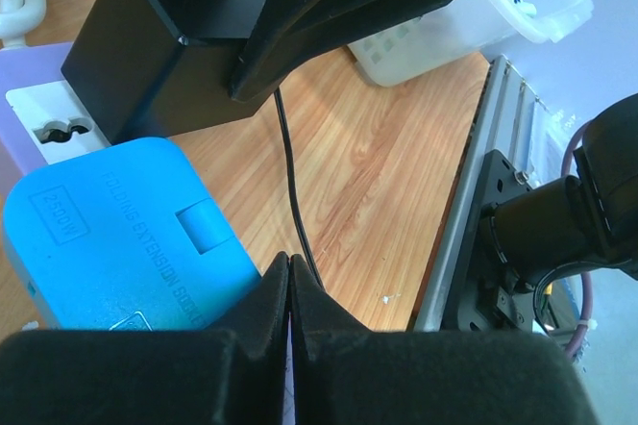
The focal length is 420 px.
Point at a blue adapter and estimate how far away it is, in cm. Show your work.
Pixel: (126, 252)
Opposite edges: (34, 300), (208, 195)
Size in the image = √((208 - 34)² + (300 - 195)²) = 203 px
Real size ≈ 5.4 cm
Depth = focal length × real size / size in the image = 420 × 5.4 / 203 = 11.2 cm
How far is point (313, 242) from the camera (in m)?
0.21
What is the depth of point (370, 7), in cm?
12.9
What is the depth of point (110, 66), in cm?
11.6
